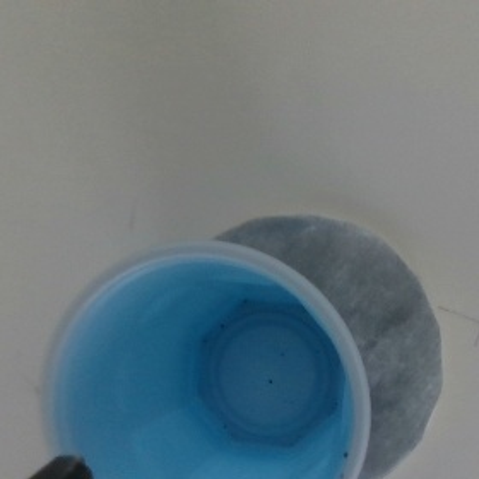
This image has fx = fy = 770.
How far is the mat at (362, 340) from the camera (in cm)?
25.0
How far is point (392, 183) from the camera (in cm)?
25.2
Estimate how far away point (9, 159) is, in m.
0.26
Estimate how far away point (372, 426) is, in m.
0.24
